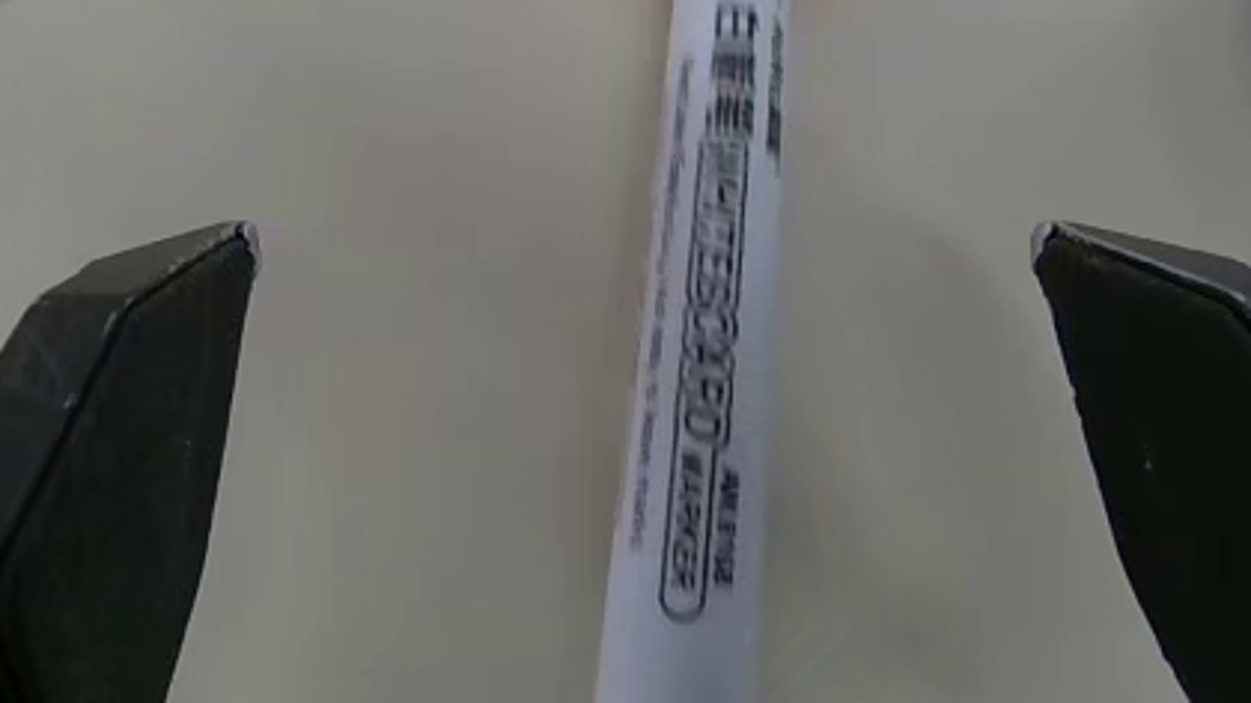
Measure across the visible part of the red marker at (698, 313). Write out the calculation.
Actual span ~ 1.3 cm
Edges: (645, 309), (776, 319)
Span in pixels = sqrt((776 - 645)**2 + (319 - 309)**2) = 131 px
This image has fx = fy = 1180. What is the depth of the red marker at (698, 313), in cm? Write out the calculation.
Depth = focal length * actual span / span in pixels = 1180 * 1.3 / 131 = 11.7 cm
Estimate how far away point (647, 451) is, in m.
0.113
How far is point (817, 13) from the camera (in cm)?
14.5
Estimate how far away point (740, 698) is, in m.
0.104
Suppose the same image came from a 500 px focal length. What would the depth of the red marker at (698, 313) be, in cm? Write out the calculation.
Depth = focal length * actual span / span in pixels = 500 * 1.3 / 131 = 5.0 cm
